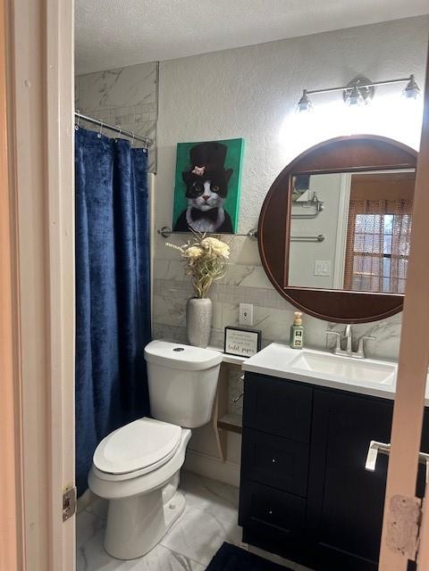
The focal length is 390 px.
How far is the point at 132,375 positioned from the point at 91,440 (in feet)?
1.28

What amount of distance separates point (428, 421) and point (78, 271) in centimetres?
157

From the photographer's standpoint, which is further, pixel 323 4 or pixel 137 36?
pixel 137 36

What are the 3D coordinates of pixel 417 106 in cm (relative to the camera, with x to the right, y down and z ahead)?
(87, -77, 168)

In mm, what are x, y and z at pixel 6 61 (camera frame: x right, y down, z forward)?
(-320, -347, 603)

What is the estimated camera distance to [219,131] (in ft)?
7.01

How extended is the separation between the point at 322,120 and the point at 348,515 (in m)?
1.74

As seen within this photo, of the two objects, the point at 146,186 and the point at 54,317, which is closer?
the point at 54,317

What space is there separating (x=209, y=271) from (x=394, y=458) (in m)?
1.62

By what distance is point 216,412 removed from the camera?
7.06 ft

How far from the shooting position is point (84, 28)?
1912mm

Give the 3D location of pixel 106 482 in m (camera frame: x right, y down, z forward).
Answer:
(-0.44, 0.81, 1.60)

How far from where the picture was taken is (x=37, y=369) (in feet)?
2.20

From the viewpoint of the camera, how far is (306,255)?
198 centimetres

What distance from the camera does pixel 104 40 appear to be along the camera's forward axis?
2023mm

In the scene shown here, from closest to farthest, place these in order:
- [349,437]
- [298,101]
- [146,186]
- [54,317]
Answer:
1. [54,317]
2. [349,437]
3. [298,101]
4. [146,186]

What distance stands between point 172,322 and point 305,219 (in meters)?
1.00

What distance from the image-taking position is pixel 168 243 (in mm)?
2348

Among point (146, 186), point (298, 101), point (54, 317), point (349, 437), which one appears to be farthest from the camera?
point (146, 186)

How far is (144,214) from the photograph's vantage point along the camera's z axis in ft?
7.47

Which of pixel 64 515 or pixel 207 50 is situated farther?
pixel 207 50

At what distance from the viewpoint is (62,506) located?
0.73 meters

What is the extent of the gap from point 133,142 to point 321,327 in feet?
5.04
